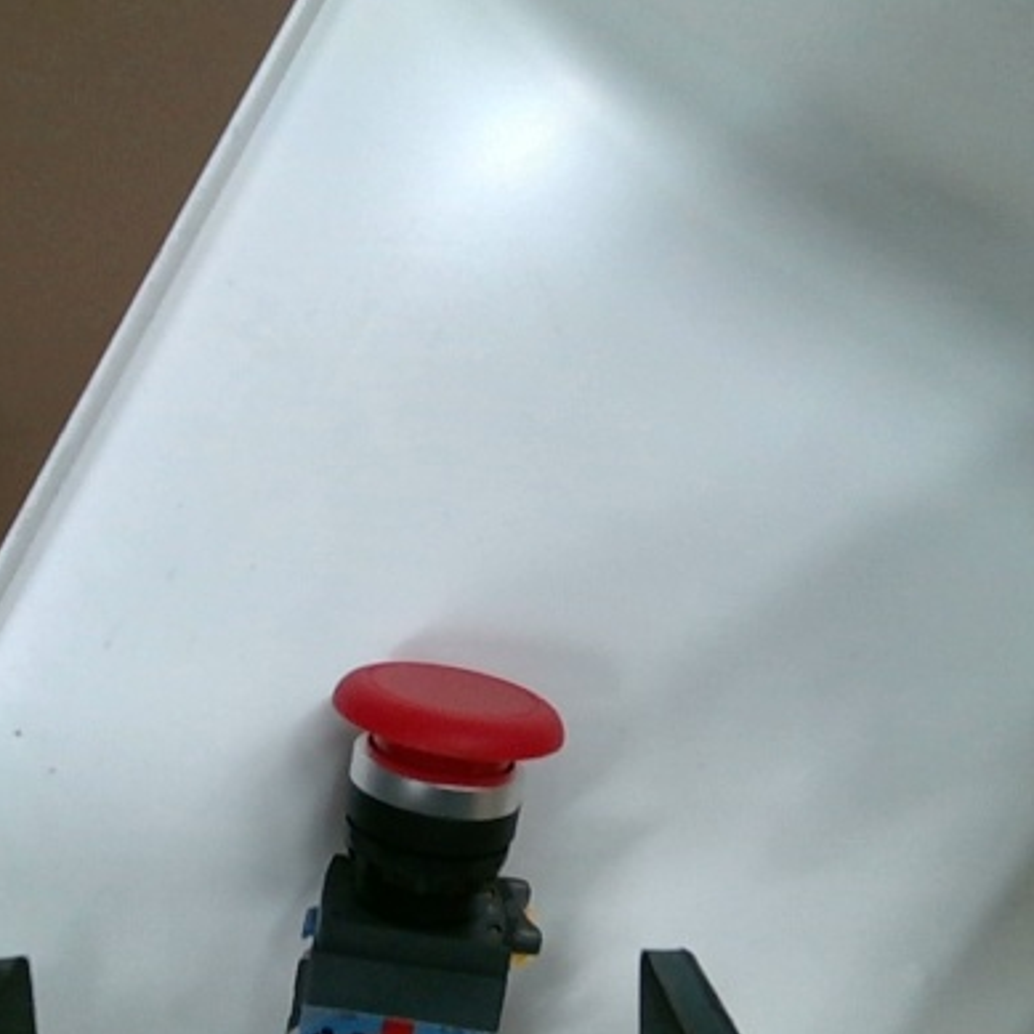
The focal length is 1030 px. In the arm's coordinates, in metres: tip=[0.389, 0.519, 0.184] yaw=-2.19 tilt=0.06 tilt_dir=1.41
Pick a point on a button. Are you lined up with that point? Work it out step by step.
Button: at (423, 899)
Going straight down, the gripper lands at: (338, 962)
Error right in the image ≈ 0.013 m
Error up in the image ≈ 0.009 m
Image right, in the arm's axes = (cos(yaw), sin(yaw)) = (cos(-2.19), sin(-2.19)) = (-0.580, -0.814)
Image up, in the arm's axes = (-sin(yaw), cos(yaw)) = (0.814, -0.580)
Move = error right × image right + error up × image up = 0.013 × (-0.580, -0.814) + 0.009 × (0.814, -0.580) = (0.000, -0.016) m
Target = tip + move = (0.389, 0.519) + (0.000, -0.016) = (0.389, 0.503) m
Distance to move = √(0.000² + (-0.016)²) = 0.016 m
Lined up (within 0.02 m)? 0.016 < 0.02, so yes
